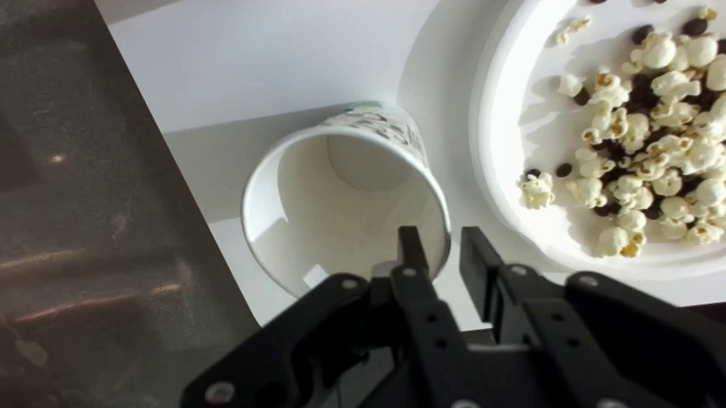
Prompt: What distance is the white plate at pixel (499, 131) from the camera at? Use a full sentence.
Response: The depth of the white plate at pixel (499, 131) is 23.7 cm.

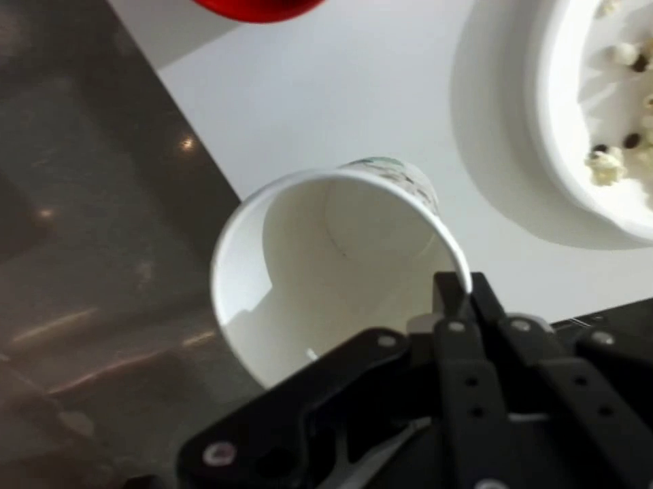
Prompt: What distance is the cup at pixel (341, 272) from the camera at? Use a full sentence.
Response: The depth of the cup at pixel (341, 272) is 24.2 cm.

